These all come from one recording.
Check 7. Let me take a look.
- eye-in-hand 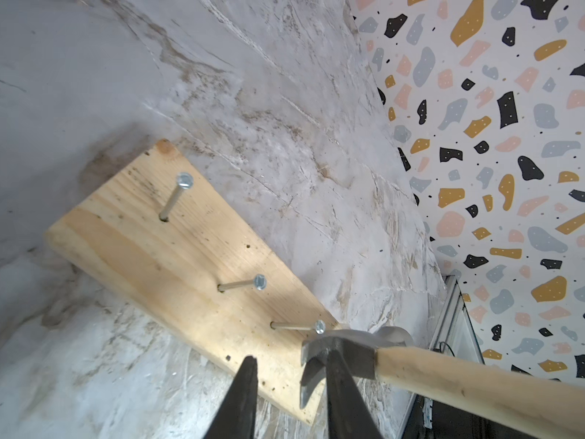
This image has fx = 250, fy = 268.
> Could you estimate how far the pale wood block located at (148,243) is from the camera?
Roughly 129 mm from the viewpoint.
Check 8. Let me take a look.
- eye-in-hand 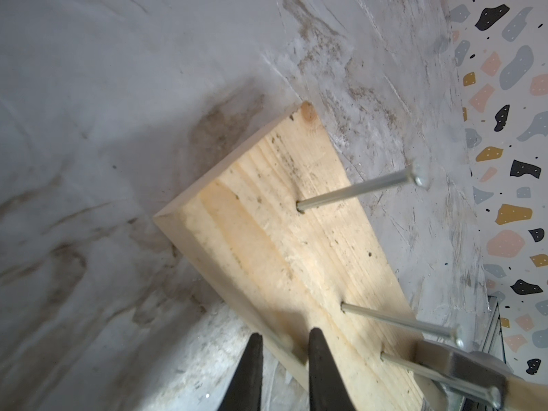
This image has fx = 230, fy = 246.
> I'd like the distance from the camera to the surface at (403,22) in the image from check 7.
It's 503 mm away.
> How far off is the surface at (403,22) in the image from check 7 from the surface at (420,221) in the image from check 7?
Estimated: 367 mm.
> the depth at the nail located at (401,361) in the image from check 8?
127 mm from the camera.
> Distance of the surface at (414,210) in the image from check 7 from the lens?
It's 509 mm away.
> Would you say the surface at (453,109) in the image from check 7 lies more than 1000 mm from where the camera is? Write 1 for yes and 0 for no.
0
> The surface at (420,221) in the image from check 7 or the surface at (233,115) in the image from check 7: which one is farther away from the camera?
The more distant is the surface at (420,221) in the image from check 7.
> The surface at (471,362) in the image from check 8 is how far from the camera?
130 mm.
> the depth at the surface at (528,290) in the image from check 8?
About 465 mm from the camera.
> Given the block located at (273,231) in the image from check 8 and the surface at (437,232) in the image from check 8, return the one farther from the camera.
The surface at (437,232) in the image from check 8 is the farther one.
